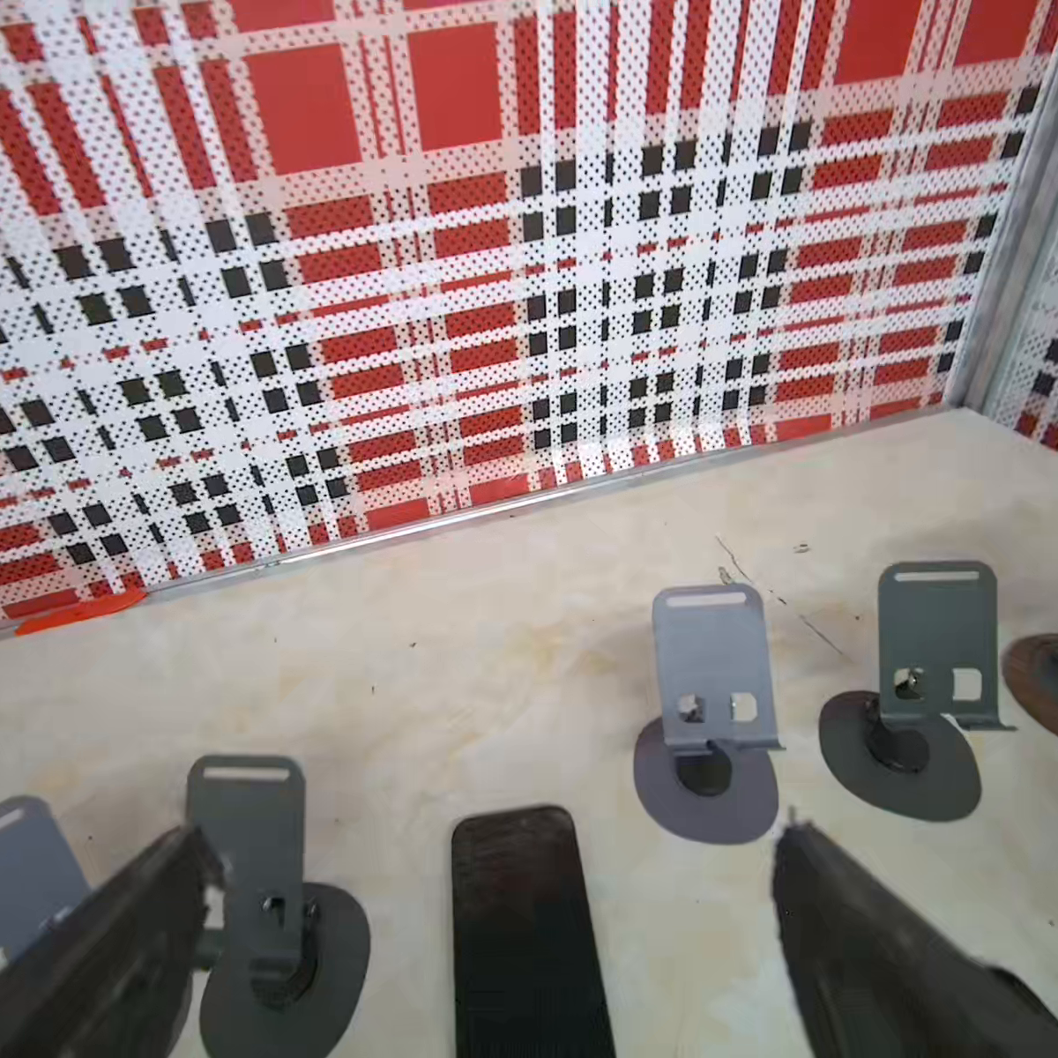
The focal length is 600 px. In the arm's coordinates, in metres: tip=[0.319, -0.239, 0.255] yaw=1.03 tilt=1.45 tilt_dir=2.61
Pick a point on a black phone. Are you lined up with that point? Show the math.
Black phone: pixel (524, 936)
Spot straight below the gripper: below the picture
Offset right in the picture ≈ 0.000 m
Offset up in the picture ≈ 0.096 m
Picture right, in the arm's axes = (cos(yaw), sin(yaw)) = (cos(1.03), sin(1.03)) = (0.515, 0.857)
Picture up, in the arm's axes = (-sin(yaw), cos(yaw)) = (-0.857, 0.515)
Move = offset right × picture right + offset up × picture up = 0.000 × (0.515, 0.857) + 0.096 × (-0.857, 0.515) = (-0.082, 0.049) m
Goal = tip + move = (0.319, -0.239) + (-0.082, 0.049) = (0.237, -0.190) m
Distance to move = √((-0.082)² + 0.049²) = 0.096 m
Lined up (within 0.02 m)? 0.096 ≥ 0.02, so no
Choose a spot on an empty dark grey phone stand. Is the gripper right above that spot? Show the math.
Empty dark grey phone stand: pixel (263, 853)
Spot straight below the gripper: below the picture
Offset right in the picture ≈ -0.109 m
Offset up in the picture ≈ 0.093 m
Picture right, in the arm's axes = (cos(yaw), sin(yaw)) = (cos(1.03), sin(1.03)) = (0.515, 0.857)
Picture up, in the arm's axes = (-sin(yaw), cos(yaw)) = (-0.857, 0.515)
Move = offset right × picture right + offset up × picture up = -0.109 × (0.515, 0.857) + 0.093 × (-0.857, 0.515) = (-0.136, -0.046) m
Goal = tip + move = (0.319, -0.239) + (-0.136, -0.046) = (0.183, -0.285) m
Distance to move = √((-0.136)² + (-0.046)²) = 0.144 m
Lined up (within 0.02 m)? 0.144 ≥ 0.02, so no
